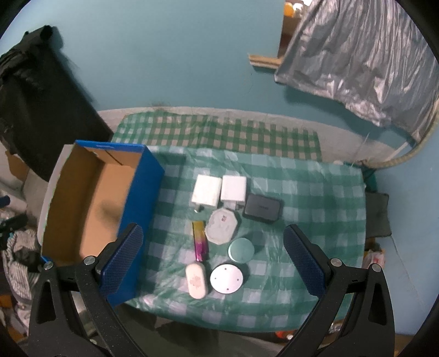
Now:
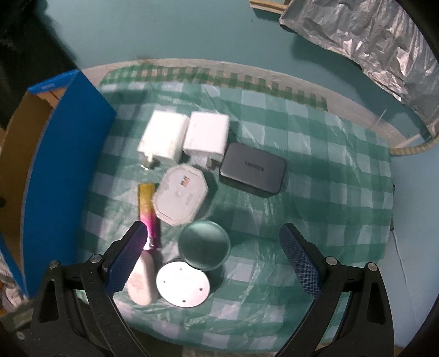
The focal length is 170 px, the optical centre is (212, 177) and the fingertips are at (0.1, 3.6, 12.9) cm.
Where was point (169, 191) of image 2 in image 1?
[214, 225]
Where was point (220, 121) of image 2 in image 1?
[241, 181]
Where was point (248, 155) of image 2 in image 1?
[259, 201]
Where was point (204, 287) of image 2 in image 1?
[240, 278]
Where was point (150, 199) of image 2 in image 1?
[202, 230]
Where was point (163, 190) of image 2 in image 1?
[210, 224]
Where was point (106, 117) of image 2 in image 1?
[159, 175]
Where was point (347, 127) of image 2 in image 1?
[324, 168]
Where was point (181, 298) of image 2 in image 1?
[225, 287]
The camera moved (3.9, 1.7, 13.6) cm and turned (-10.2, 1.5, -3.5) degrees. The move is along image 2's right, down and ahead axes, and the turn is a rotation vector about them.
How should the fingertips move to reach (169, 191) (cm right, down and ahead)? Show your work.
In image 1: (214, 225)
Lens distortion: small
Corrected for the turn = (214, 225) rotated by (10.2, -1.5, 3.5) degrees = (208, 193)
Parallax in x = 208 - 169 = 39 px
Pixels from centre = 208 - 212 = -4 px
Depth = (focal length * move right - pixels from centre * move ahead) / parallax = (170 * 3.9 - (-4) * 13.6) / 39 = (663 - (-54.4)) / 39 = 717.4 / 39 = 18.4 cm
Right of the camera: about -4.8 cm
Down from the camera: about 1.6 cm
Offset = (right, down, depth) - fingertips = (-4.8, 1.6, 18.4) - (0.1, 3.6, 12.9) = (-4.9, -2.0, 5.5) cm
If I closed now, would that point be between the fingertips? no
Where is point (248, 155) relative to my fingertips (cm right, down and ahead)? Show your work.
In image 1: (259, 201)
Lens distortion: too large to triangulate
Depth: about 16.7 cm
Right of the camera = (x - centre x) * depth / focal length = (248 - 212) * 16.7 / 170 = 3.5 cm
Down from the camera = (y - centre y) * depth / focal length = (155 - 177) * 16.7 / 170 = -2.2 cm
Offset = (right, down, depth) - fingertips = (3.5, -2.2, 16.7) - (0.1, 3.6, 12.9) = (3.4, -5.8, 3.8) cm
If I closed now, would that point be between the fingertips? no
